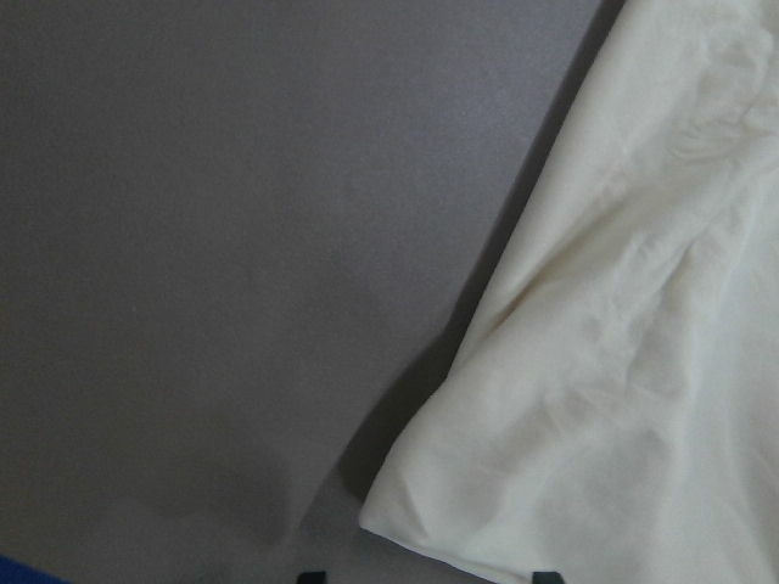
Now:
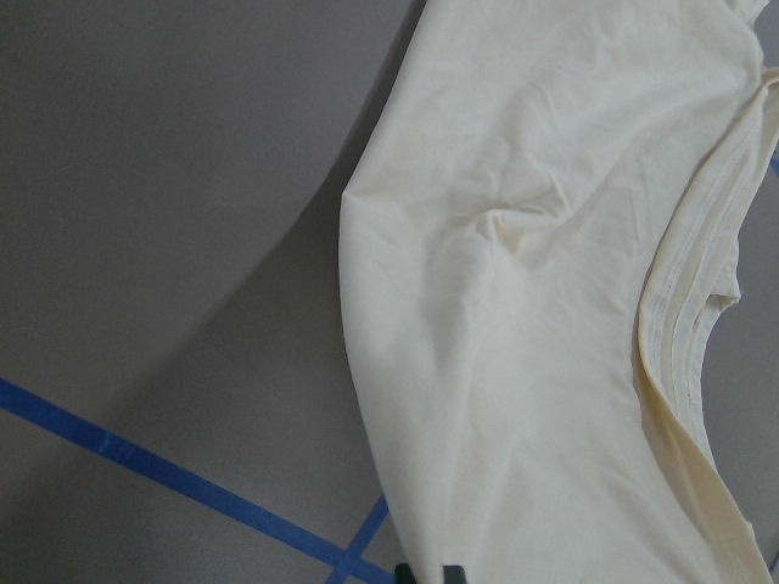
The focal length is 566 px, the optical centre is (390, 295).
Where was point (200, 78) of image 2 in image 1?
[344, 83]
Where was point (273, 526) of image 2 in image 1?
out of view
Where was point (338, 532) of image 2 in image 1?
out of view
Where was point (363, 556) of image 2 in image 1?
out of view
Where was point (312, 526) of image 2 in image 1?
out of view
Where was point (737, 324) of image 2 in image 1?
out of view
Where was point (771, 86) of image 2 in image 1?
out of view
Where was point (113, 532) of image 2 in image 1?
out of view
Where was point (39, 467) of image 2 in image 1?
out of view
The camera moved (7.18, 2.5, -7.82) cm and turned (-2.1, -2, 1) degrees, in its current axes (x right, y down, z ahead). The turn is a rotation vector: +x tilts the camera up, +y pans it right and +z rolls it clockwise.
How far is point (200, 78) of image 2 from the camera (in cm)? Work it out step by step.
Match in image 1: (344, 83)
Lens distortion: small
Without the rotation = (344, 83) rotated by (2.1, 2, -1) degrees = (359, 60)
Parallax in x = 359 − 200 = 159 px
Pixels from centre = 359 − 390 = -31 px
Depth = (focal length × move right − pixels from centre × move ahead) ÷ parallax = (566 × 7.18 − (-31) × (-7.82)) ÷ 159 = (4063.88 − 242.42) ÷ 159 = 3821.46 ÷ 159 = 24.0 cm
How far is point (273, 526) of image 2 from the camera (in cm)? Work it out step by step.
Match in image 1: out of view, so can't triangulate
Depth ≈ 27.3 cm
